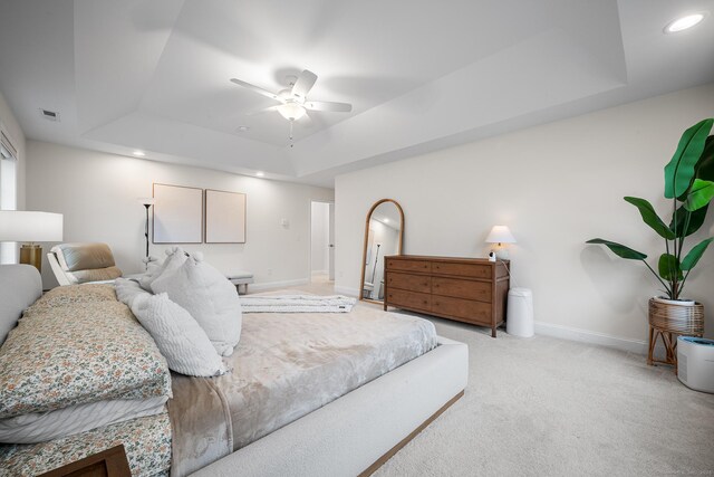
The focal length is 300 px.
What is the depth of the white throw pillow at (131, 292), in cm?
163.9
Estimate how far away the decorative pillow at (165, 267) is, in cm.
177.9
